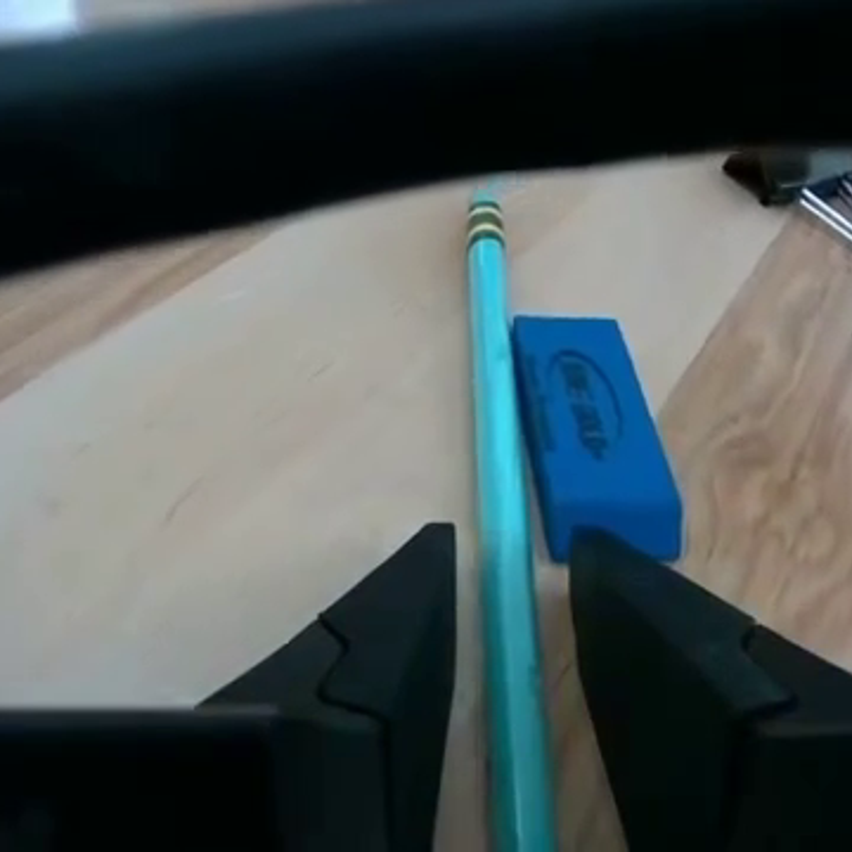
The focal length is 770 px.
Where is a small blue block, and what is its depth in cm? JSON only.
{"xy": [607, 486], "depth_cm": 10.8}
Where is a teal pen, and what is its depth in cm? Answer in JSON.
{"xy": [512, 647], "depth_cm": 9.2}
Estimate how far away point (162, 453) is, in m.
0.106
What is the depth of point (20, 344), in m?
0.116
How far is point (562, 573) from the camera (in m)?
0.106
